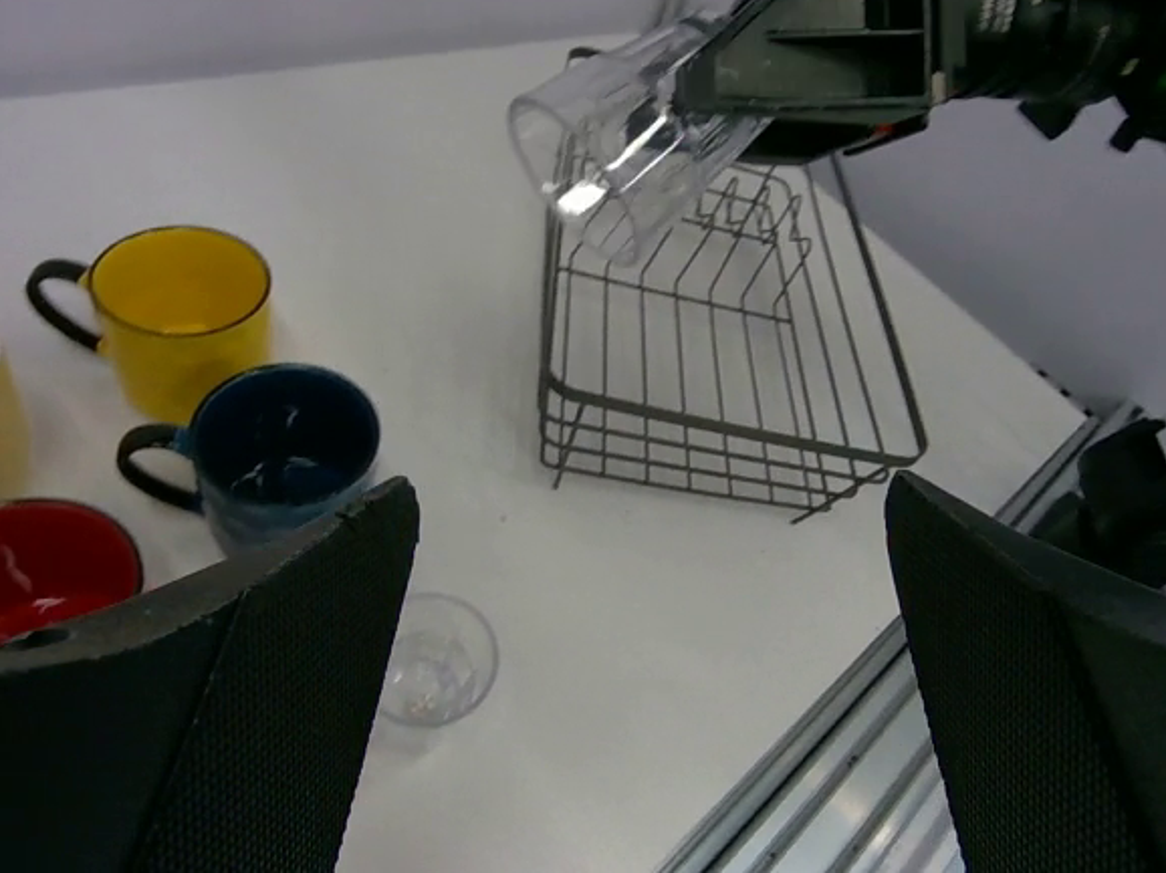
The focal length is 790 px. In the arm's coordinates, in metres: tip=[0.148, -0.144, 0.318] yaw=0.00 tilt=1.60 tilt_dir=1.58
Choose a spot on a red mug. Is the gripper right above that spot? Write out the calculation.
Red mug: pixel (65, 559)
Spot straight below the gripper: (449, 845)
Gap right in the image: about -0.195 m
Gap up in the image: about 0.096 m
Image right, in the arm's axes = (cos(yaw), sin(yaw)) = (cos(0.00), sin(0.00)) = (1.000, 0.000)
Image up, in the arm's axes = (-sin(yaw), cos(yaw)) = (0.000, 1.000)
Move = gap right * image right + gap up * image up = -0.195 * (1.000, 0.000) + 0.096 * (0.000, 1.000) = (-0.195, 0.096) m
Target = tip + move = (0.148, -0.144) + (-0.195, 0.096) = (-0.047, -0.048) m
Distance to move = sqrt((-0.195)^2 + 0.096^2) = 0.217 m
Lined up (within 0.02 m)? 0.217 >= 0.02, so no
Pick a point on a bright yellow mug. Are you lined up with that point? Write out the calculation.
Bright yellow mug: pixel (178, 289)
Spot straight below the gripper: (449, 845)
Gap right in the image: about -0.211 m
Gap up in the image: about 0.274 m
Image right, in the arm's axes = (cos(yaw), sin(yaw)) = (cos(0.00), sin(0.00)) = (1.000, 0.000)
Image up, in the arm's axes = (-sin(yaw), cos(yaw)) = (0.000, 1.000)
Move = gap right * image right + gap up * image up = -0.211 * (1.000, 0.000) + 0.274 * (0.000, 1.000) = (-0.211, 0.274) m
Target = tip + move = (0.148, -0.144) + (-0.211, 0.274) = (-0.063, 0.130) m
Distance to move = sqrt((-0.211)^2 + 0.274^2) = 0.346 m
Lined up (within 0.02 m)? 0.346 >= 0.02, so no
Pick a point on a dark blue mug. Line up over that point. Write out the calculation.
Dark blue mug: pixel (281, 440)
Spot straight below the gripper: (449, 845)
Gap right in the image: about -0.128 m
Gap up in the image: about 0.188 m
Image right, in the arm's axes = (cos(yaw), sin(yaw)) = (cos(0.00), sin(0.00)) = (1.000, 0.000)
Image up, in the arm's axes = (-sin(yaw), cos(yaw)) = (0.000, 1.000)
Move = gap right * image right + gap up * image up = -0.128 * (1.000, 0.000) + 0.188 * (0.000, 1.000) = (-0.128, 0.188) m
Target = tip + move = (0.148, -0.144) + (-0.128, 0.188) = (0.020, 0.044) m
Distance to move = sqrt((-0.128)^2 + 0.188^2) = 0.227 m
Lined up before the move (within 0.02 m)? 0.227 >= 0.02, so no
